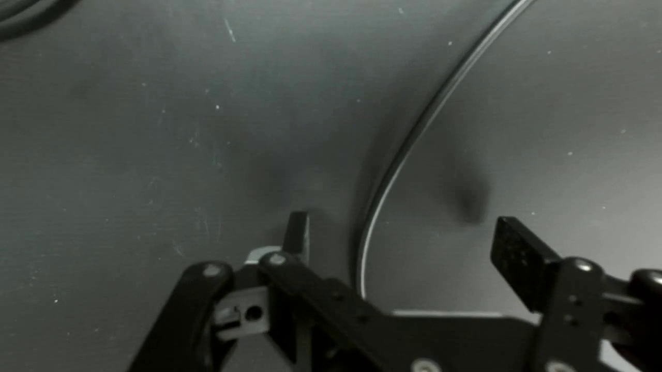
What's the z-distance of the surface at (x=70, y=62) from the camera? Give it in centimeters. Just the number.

14.9

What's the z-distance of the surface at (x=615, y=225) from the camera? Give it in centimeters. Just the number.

17.4

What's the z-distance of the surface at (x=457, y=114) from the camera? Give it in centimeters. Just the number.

15.5

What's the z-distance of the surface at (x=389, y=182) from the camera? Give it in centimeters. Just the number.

16.6

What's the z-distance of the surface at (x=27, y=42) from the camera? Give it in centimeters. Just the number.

14.7

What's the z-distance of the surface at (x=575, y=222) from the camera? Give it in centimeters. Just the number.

17.4

